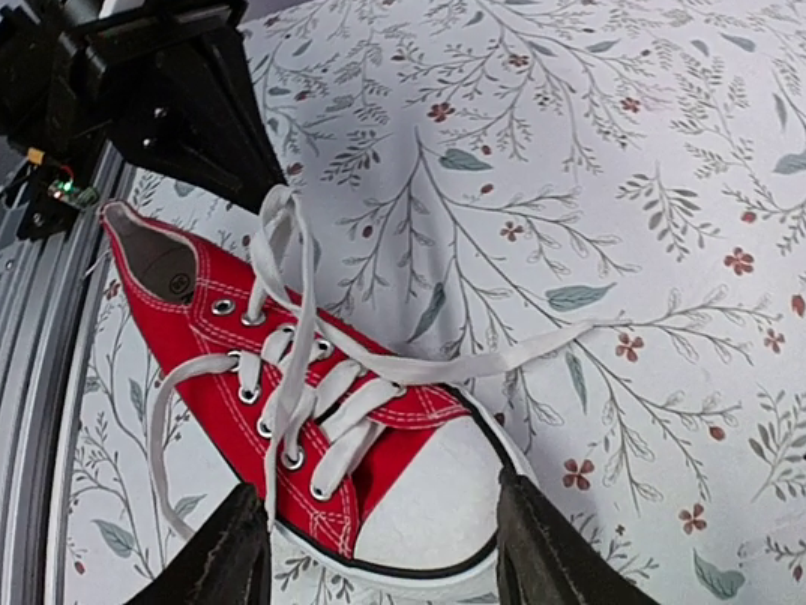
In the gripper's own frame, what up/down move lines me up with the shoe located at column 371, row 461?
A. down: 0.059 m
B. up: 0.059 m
A

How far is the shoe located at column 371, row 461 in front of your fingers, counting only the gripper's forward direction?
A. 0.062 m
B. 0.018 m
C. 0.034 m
A

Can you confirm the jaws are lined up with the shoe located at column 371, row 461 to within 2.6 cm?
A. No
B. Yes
A

